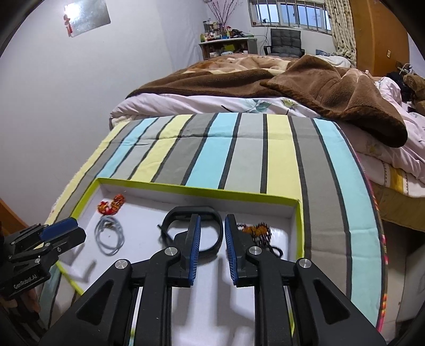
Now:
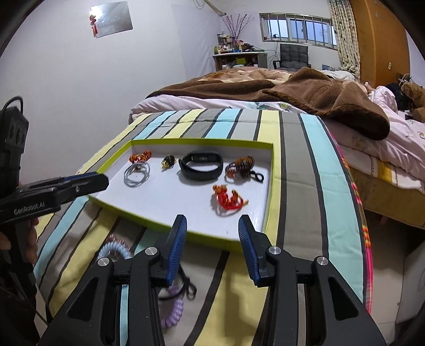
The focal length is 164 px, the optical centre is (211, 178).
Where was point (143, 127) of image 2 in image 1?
[117, 145]
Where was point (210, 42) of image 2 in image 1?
[196, 29]
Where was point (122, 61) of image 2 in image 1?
[101, 58]
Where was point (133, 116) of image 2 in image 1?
[113, 121]
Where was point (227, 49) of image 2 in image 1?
[214, 36]
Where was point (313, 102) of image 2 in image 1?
[321, 97]
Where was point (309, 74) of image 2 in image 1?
[312, 63]
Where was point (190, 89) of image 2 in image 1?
[174, 85]
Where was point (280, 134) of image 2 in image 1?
[296, 157]
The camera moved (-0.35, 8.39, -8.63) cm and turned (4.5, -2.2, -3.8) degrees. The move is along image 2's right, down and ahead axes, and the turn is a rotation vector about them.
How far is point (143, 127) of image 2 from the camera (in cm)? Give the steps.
In image 1: (117, 145)
Lens distortion: too large to triangulate
Estimated depth ~ 43.4 cm
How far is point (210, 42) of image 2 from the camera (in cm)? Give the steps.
In image 1: (196, 29)
Lens distortion: too large to triangulate
Estimated depth ~ 183.7 cm
